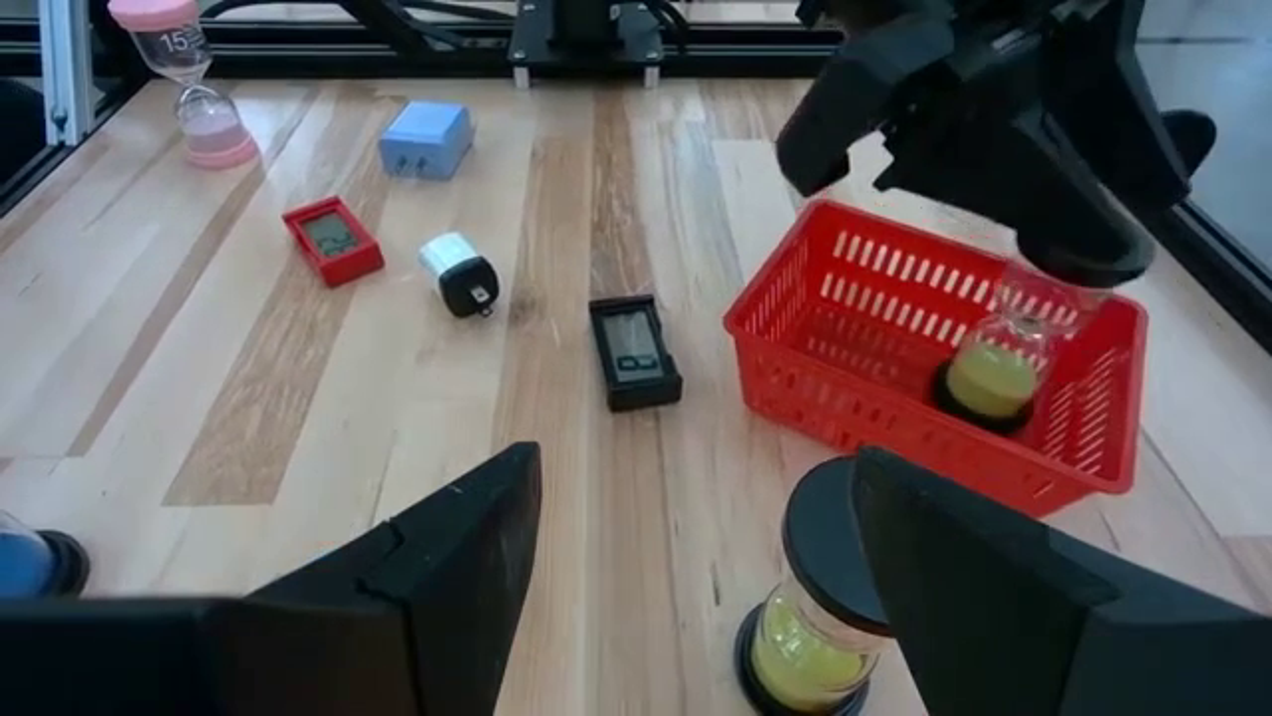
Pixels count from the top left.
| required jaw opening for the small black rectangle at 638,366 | 3.2 cm |
